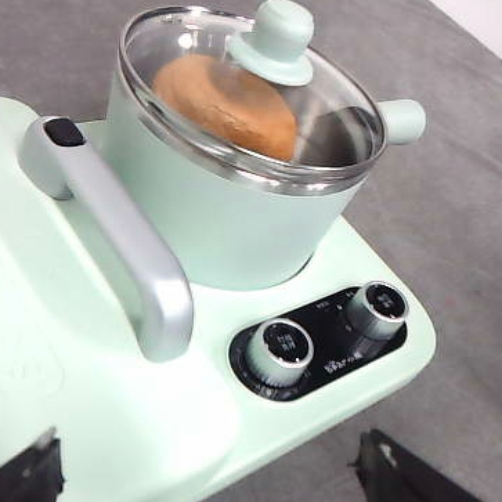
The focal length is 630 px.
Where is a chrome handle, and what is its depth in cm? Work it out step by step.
Pixel: (58, 159)
Opposite edges: (38, 119), (186, 346)
Size in pixels = √((186 - 38)² + (346 - 119)²) = 271 px
Real size ≈ 13.7 cm
Depth = focal length × real size / size in pixels = 630 × 13.7 / 271 = 31.8 cm
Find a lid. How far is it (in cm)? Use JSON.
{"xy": [221, 80], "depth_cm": 35.7}
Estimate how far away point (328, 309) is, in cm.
38.2
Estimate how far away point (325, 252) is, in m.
0.418
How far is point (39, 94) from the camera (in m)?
0.523
